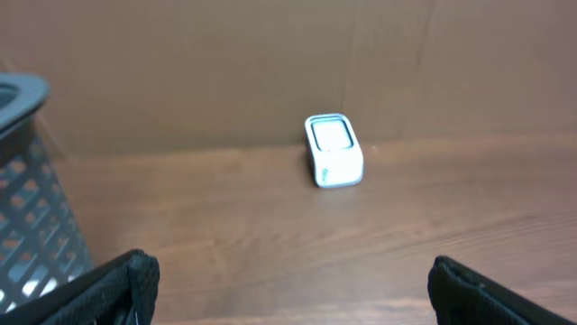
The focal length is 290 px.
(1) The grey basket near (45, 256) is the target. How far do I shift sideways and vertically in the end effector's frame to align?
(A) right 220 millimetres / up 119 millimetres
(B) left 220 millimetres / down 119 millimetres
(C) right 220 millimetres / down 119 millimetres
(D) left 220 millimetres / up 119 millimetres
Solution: B
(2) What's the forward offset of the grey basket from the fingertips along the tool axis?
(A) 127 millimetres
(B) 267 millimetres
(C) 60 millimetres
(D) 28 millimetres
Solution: A
